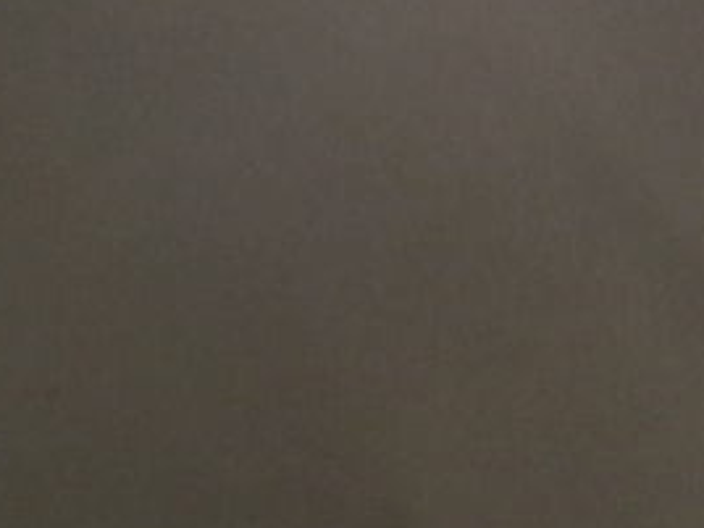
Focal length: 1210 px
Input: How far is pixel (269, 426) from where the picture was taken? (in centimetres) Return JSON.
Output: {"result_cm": 23.7}
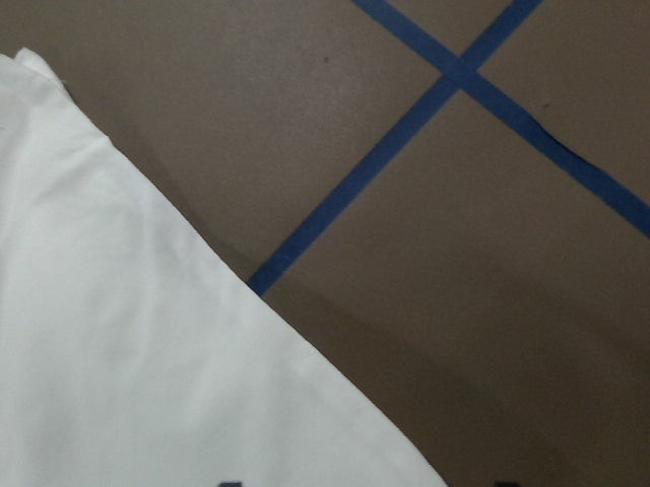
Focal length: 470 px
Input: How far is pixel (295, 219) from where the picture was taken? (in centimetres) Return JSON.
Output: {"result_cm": 21.6}
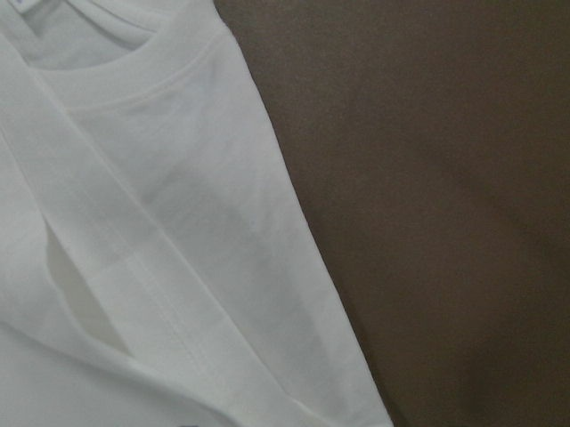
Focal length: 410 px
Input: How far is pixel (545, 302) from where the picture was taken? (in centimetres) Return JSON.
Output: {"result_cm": 15.2}
